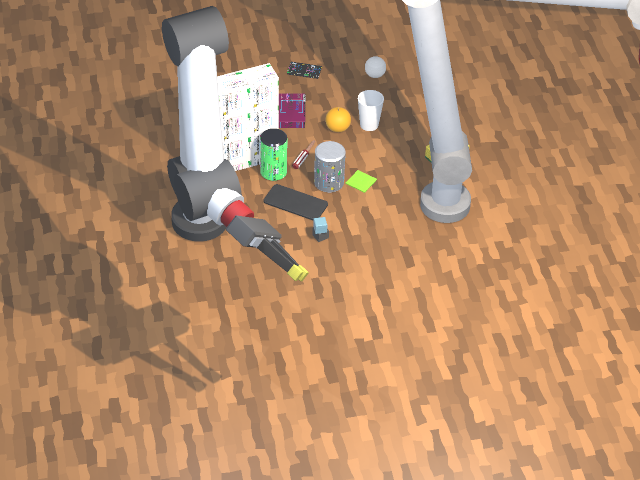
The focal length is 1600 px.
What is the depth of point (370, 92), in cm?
406.5
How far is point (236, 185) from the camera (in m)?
3.336
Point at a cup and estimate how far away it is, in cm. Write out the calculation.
Pixel: (370, 109)
Edge pixels: (371, 90), (371, 130)
Span in pixels = 130 − 90 = 40 px
Real span ≈ 10.2 cm
Distance from the camera = focal length × real span ÷ span in pixels = 1600 × 10.2 ÷ 40 = 408.0 cm
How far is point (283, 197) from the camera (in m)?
3.900
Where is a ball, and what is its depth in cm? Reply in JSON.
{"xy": [375, 67], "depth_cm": 419.5}
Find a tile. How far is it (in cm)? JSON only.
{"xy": [361, 181], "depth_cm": 395.2}
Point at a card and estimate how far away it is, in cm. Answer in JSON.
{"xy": [304, 70], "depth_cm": 425.0}
